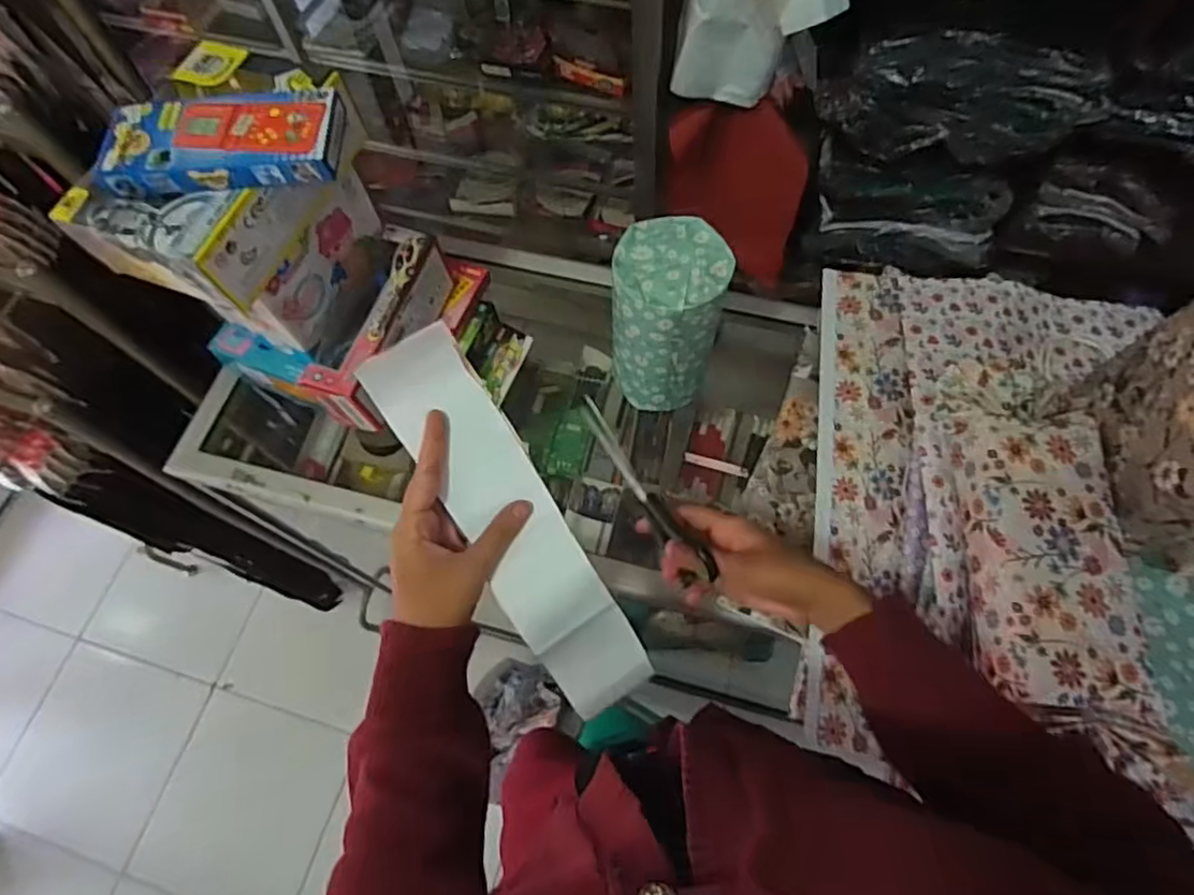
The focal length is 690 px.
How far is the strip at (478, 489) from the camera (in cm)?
43.4
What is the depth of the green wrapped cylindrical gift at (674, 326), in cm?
69.4
